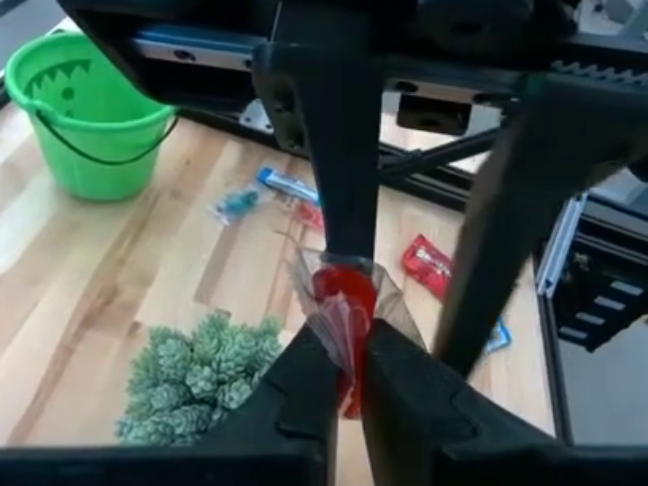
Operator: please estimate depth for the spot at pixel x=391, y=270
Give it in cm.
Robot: 63.0 centimetres
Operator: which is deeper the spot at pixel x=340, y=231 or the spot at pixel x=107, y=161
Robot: the spot at pixel x=107, y=161
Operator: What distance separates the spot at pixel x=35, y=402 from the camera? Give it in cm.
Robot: 41.6 centimetres
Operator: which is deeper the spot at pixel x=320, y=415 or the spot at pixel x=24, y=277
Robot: the spot at pixel x=24, y=277
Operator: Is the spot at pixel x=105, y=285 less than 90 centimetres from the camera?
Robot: yes
